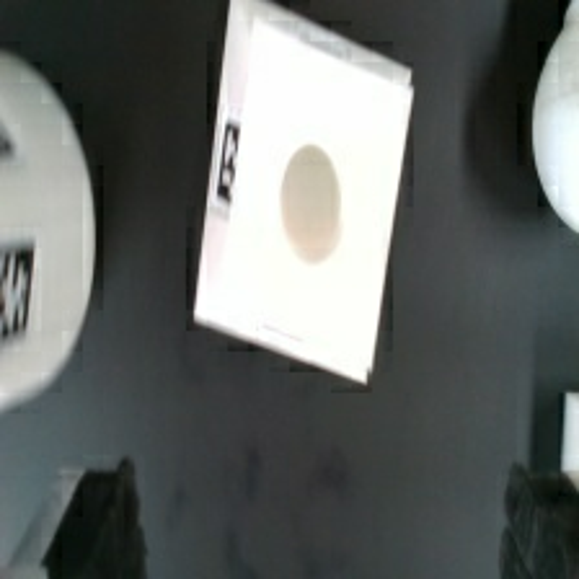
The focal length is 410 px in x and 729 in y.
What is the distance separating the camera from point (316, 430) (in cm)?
21.1

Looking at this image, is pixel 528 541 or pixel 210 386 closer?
pixel 528 541

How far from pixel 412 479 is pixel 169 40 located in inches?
6.84

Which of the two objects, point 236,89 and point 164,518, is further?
point 164,518

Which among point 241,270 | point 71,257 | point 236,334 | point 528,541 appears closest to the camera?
point 528,541

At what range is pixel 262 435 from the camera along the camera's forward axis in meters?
0.21

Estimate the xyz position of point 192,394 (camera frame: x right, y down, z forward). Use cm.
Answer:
(-5.1, 3.1, 20.6)

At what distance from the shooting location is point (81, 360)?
0.20 m

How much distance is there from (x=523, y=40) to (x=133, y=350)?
21.2 centimetres

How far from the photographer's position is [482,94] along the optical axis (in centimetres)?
20.3

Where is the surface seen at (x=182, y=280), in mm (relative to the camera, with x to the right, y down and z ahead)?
(-55, -1, 201)

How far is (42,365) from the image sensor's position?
0.560ft

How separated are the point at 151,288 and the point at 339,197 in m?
0.11

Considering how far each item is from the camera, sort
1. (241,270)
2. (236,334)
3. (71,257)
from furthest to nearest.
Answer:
1. (236,334)
2. (71,257)
3. (241,270)

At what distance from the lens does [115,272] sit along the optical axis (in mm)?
199

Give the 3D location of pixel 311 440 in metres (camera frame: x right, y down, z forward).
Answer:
(0.009, 0.045, 0.211)

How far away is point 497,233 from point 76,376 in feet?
0.70

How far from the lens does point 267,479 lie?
21.1cm

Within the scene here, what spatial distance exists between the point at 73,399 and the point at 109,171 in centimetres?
6.6

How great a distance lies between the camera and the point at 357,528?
0.22m

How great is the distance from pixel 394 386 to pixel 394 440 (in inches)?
0.65

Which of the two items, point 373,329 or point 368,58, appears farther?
point 368,58

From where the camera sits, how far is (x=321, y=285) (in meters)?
0.14
